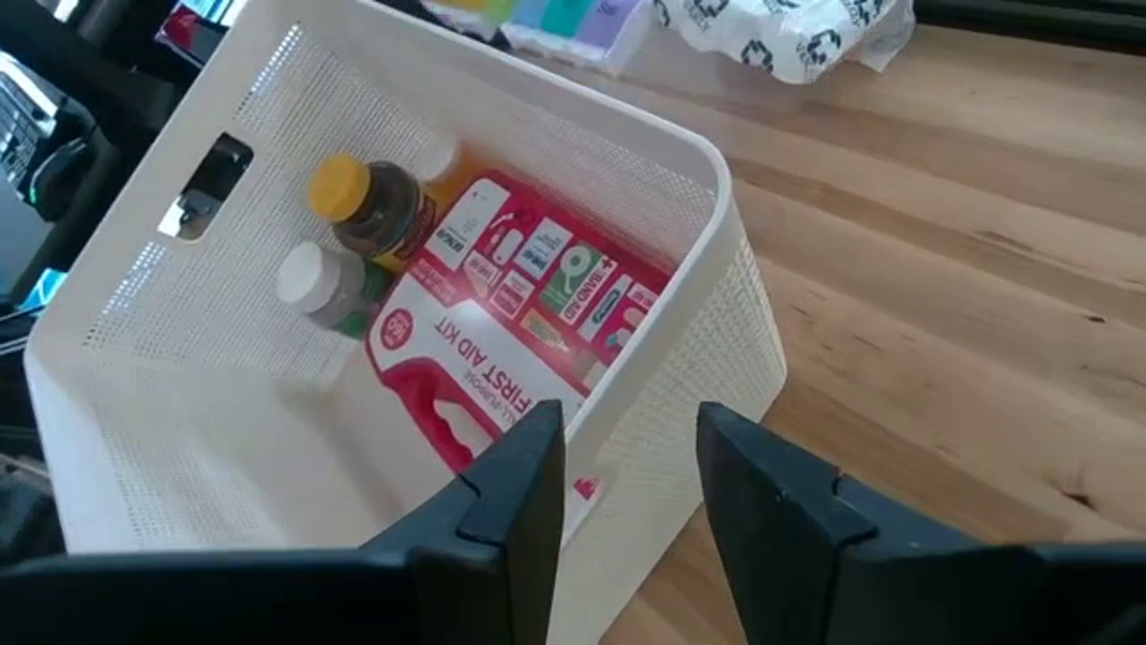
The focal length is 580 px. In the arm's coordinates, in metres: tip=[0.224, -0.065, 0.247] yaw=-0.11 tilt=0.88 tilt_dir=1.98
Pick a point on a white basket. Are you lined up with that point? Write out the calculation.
White basket: pixel (718, 359)
Where the gripper would land if lowered straight down: (849, 505)
Gap right in the picture ≈ -0.019 m
Gap up in the picture ≈ 0.046 m
Picture right, in the arm's axes = (cos(yaw), sin(yaw)) = (cos(-0.11), sin(-0.11)) = (0.994, -0.110)
Picture up, in the arm's axes = (-sin(yaw), cos(yaw)) = (0.110, 0.994)
Move = gap right × picture right + gap up × picture up = -0.019 × (0.994, -0.110) + 0.046 × (0.110, 0.994) = (-0.014, 0.048) m
Target = tip + move = (0.224, -0.065) + (-0.014, 0.048) = (0.210, -0.017) m
Length of the move = √((-0.014)² + 0.048²) = 0.050 m
Lined up (within 0.02 m)? 0.050 ≥ 0.02, so no
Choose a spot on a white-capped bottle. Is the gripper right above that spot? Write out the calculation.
White-capped bottle: pixel (316, 283)
Where the gripper would land if lowered straight down: (849, 505)
Gap right in the picture ≈ -0.312 m
Gap up in the picture ≈ 0.156 m
Picture right, in the arm's axes = (cos(yaw), sin(yaw)) = (cos(-0.11), sin(-0.11)) = (0.994, -0.110)
Picture up, in the arm's axes = (-sin(yaw), cos(yaw)) = (0.110, 0.994)
Move = gap right × picture right + gap up × picture up = -0.312 × (0.994, -0.110) + 0.156 × (0.110, 0.994) = (-0.293, 0.189) m
Target = tip + move = (0.224, -0.065) + (-0.293, 0.189) = (-0.069, 0.124) m
Length of the move = √((-0.293)² + 0.189²) = 0.349 m
Lined up (within 0.02 m)? 0.349 ≥ 0.02, so no
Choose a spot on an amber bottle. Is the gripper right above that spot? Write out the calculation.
Amber bottle: pixel (366, 205)
Where the gripper would land if lowered straight down: (849, 505)
Gap right in the picture ≈ -0.268 m
Gap up in the picture ≈ 0.206 m
Picture right, in the arm's axes = (cos(yaw), sin(yaw)) = (cos(-0.11), sin(-0.11)) = (0.994, -0.110)
Picture up, in the arm's axes = (-sin(yaw), cos(yaw)) = (0.110, 0.994)
Move = gap right × picture right + gap up × picture up = -0.268 × (0.994, -0.110) + 0.206 × (0.110, 0.994) = (-0.244, 0.234) m
Target = tip + move = (0.224, -0.065) + (-0.244, 0.234) = (-0.020, 0.169) m
Length of the move = √((-0.244)² + 0.234²) = 0.338 m
Lined up (within 0.02 m)? 0.338 ≥ 0.02, so no
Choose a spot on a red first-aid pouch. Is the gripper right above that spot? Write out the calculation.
Red first-aid pouch: pixel (520, 294)
Where the gripper would land if lowered straight down: (849, 505)
Gap right in the picture ≈ -0.155 m
Gap up in the picture ≈ 0.124 m
Picture right, in the arm's axes = (cos(yaw), sin(yaw)) = (cos(-0.11), sin(-0.11)) = (0.994, -0.110)
Picture up, in the arm's axes = (-sin(yaw), cos(yaw)) = (0.110, 0.994)
Move = gap right × picture right + gap up × picture up = -0.155 × (0.994, -0.110) + 0.124 × (0.110, 0.994) = (-0.140, 0.140) m
Target = tip + move = (0.224, -0.065) + (-0.140, 0.140) = (0.084, 0.075) m
Length of the move = √((-0.140)² + 0.140²) = 0.198 m
Lined up (within 0.02 m)? 0.198 ≥ 0.02, so no
